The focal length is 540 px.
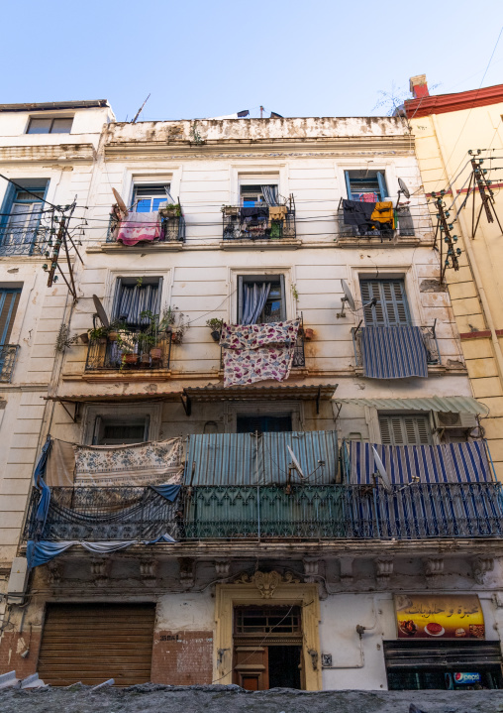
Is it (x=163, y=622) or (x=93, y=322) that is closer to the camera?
(x=163, y=622)

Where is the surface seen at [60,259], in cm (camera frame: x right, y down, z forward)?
(-486, -247, 1365)

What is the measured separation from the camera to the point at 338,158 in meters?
15.2

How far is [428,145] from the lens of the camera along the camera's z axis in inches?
591

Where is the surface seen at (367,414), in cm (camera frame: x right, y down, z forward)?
(245, 121, 1127)

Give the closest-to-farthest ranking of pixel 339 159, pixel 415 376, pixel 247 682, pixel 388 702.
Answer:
pixel 388 702, pixel 247 682, pixel 415 376, pixel 339 159

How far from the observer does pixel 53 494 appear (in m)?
9.99

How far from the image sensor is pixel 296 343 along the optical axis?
1205 cm

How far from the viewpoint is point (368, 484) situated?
31.8ft

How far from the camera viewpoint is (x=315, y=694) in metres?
3.97

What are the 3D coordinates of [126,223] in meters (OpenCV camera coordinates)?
(-3.30, -3.50, 14.10)

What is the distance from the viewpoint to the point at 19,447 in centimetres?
1109

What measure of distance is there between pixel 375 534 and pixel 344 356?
412 centimetres

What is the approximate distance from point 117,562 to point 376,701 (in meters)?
7.20

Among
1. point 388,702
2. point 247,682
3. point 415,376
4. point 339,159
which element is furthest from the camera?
point 339,159

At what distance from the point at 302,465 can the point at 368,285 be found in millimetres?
5421

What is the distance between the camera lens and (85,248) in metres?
13.9

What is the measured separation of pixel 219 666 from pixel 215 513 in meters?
2.53

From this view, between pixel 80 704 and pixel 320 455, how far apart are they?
6.87 m

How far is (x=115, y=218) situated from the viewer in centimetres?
1419

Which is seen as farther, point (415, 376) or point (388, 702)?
point (415, 376)

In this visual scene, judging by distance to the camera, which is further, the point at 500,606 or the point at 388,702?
the point at 500,606

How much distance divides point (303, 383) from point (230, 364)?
5.39 ft
